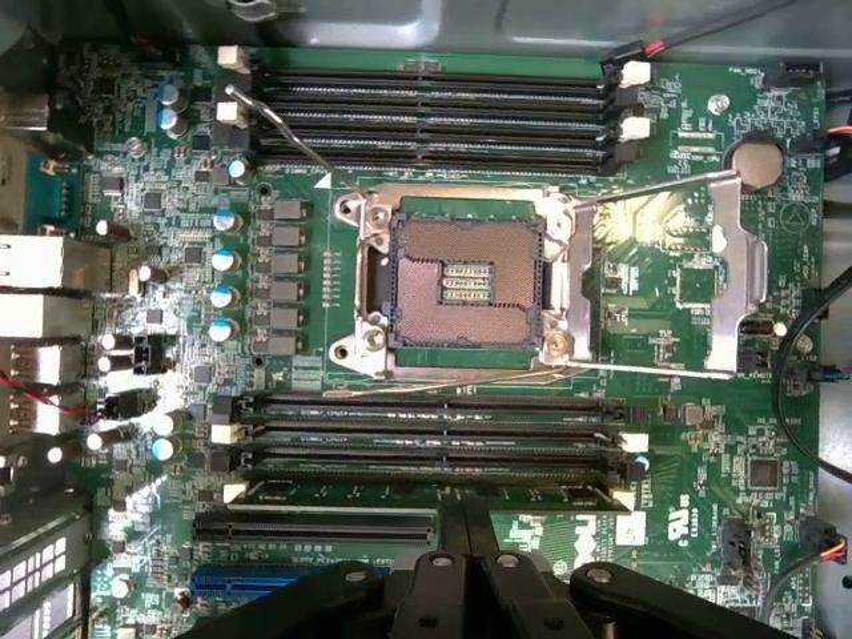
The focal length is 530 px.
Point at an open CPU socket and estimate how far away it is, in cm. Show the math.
Location: (469, 282)
Opposite edges: (358, 280), (578, 286)
Size in the image = √((578 − 358)² + (286 − 280)²) = 220 px
True size ≈ 8.4 cm
Distance from the camera = focal length × true size / size in the image = 530 × 8.4 / 220 = 20.2 cm
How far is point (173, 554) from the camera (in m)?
0.203
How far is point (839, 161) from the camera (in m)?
0.206
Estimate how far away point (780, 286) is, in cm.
20.8
